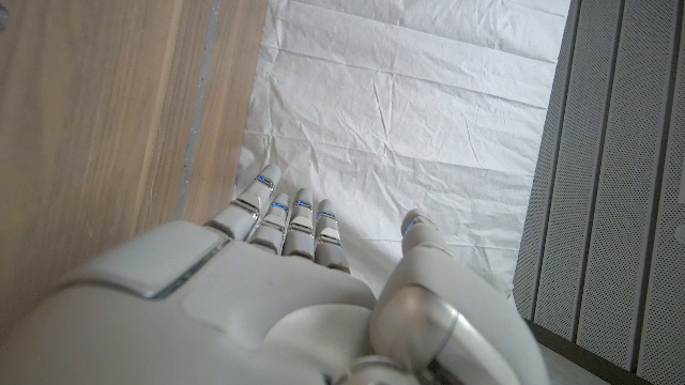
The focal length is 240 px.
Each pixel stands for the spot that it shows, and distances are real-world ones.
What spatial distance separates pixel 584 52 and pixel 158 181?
1950mm

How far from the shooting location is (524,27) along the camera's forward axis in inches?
26.39

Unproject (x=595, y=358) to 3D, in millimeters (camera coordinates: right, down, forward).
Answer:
(1134, 653, 1045)

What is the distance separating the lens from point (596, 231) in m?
1.111

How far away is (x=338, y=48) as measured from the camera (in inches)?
23.36

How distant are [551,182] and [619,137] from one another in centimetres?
31.7

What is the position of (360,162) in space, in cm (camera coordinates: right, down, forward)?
(5.6, -8.4, 59.3)

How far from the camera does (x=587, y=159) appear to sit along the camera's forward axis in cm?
119.3

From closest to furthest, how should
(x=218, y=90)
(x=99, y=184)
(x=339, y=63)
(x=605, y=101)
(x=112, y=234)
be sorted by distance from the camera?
(x=99, y=184)
(x=112, y=234)
(x=218, y=90)
(x=339, y=63)
(x=605, y=101)

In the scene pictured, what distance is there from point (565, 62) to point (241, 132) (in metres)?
1.833

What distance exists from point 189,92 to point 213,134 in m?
0.100

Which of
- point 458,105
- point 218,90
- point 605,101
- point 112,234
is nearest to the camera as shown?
point 112,234

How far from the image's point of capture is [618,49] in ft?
3.759

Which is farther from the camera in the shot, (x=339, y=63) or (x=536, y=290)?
(x=536, y=290)

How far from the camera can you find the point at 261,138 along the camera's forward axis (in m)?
0.556

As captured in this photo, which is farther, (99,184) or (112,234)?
(112,234)

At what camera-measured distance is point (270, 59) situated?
0.567m

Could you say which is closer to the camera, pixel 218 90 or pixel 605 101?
pixel 218 90

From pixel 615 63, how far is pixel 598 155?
41.6 centimetres

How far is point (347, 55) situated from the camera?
1.961 feet

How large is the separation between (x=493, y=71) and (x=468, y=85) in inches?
3.49

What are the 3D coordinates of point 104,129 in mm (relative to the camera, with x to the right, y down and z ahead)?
(-166, -45, 168)

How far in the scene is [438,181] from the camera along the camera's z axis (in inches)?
25.37
